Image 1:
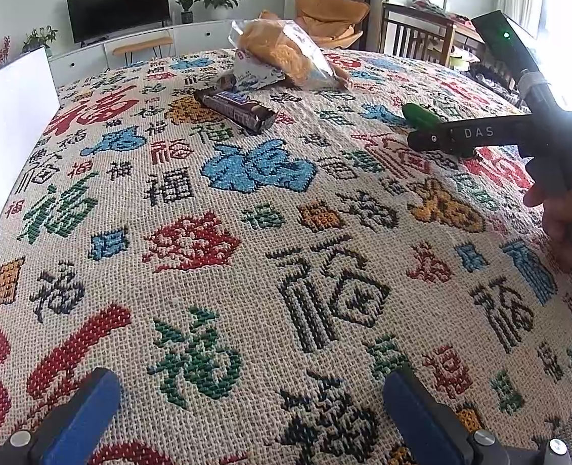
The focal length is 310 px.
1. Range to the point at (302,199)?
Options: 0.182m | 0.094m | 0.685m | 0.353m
0.182m
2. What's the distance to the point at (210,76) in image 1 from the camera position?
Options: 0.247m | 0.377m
0.377m
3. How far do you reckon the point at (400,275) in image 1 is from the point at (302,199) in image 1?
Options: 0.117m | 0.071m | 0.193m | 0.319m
0.071m
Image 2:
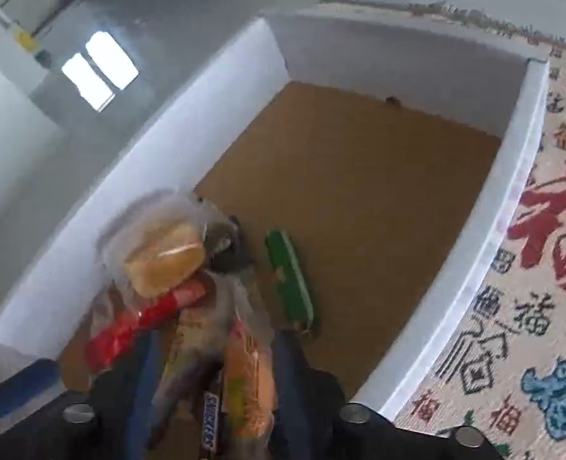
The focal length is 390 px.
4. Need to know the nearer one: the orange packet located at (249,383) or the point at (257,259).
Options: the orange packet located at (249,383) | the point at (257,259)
the orange packet located at (249,383)
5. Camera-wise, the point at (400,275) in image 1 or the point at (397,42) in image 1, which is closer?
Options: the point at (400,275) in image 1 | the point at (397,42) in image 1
the point at (400,275) in image 1
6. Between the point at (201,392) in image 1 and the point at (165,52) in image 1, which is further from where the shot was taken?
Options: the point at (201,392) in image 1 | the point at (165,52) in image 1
the point at (165,52) in image 1
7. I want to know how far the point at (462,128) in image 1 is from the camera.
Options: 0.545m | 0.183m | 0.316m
0.183m
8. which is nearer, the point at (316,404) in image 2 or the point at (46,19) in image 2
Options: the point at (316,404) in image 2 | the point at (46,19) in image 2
the point at (316,404) in image 2
